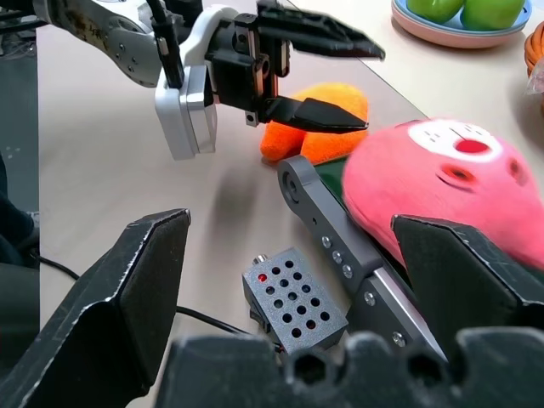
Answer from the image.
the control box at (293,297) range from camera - 206 millimeters.
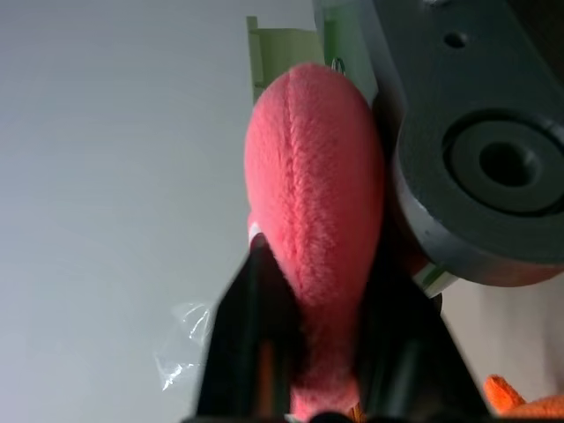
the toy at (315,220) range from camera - 60 millimeters.
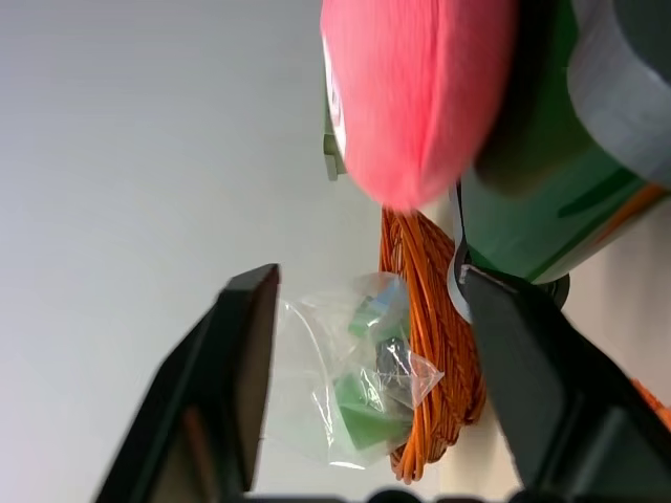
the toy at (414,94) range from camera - 88 millimeters.
